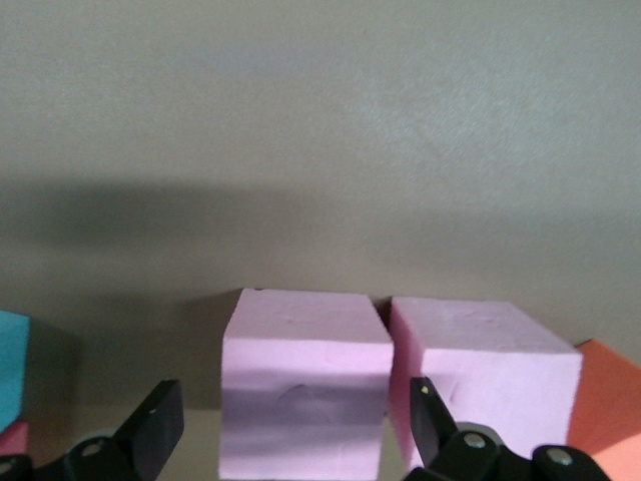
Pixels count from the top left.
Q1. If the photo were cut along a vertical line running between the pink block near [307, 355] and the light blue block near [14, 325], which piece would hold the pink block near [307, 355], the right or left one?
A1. right

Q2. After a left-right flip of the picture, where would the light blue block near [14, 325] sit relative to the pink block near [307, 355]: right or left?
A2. right

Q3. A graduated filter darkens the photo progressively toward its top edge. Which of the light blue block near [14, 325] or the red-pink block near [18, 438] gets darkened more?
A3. the light blue block

